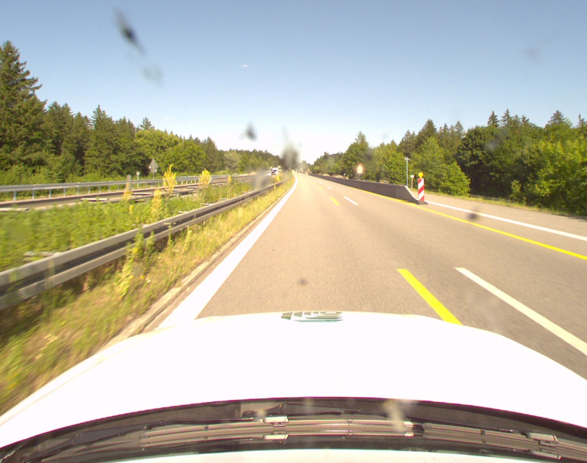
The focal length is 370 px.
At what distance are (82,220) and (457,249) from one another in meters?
6.48

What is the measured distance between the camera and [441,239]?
27.1 feet

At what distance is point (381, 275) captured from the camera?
5.60 m

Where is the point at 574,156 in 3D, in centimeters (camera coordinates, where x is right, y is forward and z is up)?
(1317, 1666, 346)

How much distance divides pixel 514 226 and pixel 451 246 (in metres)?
3.56

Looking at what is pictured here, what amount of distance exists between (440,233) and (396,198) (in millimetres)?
12301

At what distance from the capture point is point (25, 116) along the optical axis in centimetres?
3960

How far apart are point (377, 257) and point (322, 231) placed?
323 cm

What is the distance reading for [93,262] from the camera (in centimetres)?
431

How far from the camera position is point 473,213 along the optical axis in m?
13.0

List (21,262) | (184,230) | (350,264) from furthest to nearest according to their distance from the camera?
1. (184,230)
2. (350,264)
3. (21,262)

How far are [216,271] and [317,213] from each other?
8.58 m

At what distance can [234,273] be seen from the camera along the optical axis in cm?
605

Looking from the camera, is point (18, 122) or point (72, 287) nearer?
point (72, 287)

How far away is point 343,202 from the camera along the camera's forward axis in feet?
62.2

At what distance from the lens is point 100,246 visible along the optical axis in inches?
173

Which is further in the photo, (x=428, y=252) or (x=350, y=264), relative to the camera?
(x=428, y=252)

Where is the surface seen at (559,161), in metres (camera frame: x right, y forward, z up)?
(13.05, 17.55, 3.39)

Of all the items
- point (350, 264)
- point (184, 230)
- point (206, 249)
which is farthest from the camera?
point (184, 230)

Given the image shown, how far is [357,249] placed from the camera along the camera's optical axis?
745 cm

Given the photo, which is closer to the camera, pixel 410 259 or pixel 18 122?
pixel 410 259

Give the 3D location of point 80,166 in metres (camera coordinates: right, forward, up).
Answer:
(-27.26, 47.88, 8.37)

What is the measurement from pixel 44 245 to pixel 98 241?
53 cm
